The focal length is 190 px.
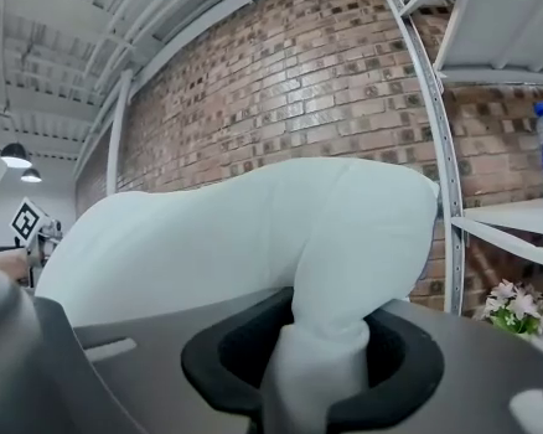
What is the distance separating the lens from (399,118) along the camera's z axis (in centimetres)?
44.5

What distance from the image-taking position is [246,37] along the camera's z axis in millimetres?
769

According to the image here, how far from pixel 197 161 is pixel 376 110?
868 mm

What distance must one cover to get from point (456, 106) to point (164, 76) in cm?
190.4

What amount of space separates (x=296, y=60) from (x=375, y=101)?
0.394m

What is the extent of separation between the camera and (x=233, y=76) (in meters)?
0.812

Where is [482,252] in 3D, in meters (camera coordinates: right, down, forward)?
(0.612, 0.128, 0.336)

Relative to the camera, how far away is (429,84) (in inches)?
12.46

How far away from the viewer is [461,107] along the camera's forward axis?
1.074ft

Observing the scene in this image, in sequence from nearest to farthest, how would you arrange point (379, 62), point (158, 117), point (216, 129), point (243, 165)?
point (379, 62), point (243, 165), point (216, 129), point (158, 117)

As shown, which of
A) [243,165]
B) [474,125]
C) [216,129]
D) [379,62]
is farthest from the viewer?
[216,129]

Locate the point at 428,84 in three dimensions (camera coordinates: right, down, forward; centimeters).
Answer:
(41.2, -36.1, 31.9)

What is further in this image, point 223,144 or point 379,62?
point 223,144

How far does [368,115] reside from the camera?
0.499m

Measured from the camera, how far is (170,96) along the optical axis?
115.0 cm

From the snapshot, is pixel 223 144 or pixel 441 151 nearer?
pixel 441 151

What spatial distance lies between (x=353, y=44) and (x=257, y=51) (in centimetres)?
48.0

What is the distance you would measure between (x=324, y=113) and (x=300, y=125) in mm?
99

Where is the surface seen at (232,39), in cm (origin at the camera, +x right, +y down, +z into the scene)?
(-28.1, -100.3, 82.2)

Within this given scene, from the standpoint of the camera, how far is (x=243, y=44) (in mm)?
778

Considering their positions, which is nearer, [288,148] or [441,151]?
[441,151]

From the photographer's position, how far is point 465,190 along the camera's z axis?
14.15 inches

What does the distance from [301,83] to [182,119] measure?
2.599ft
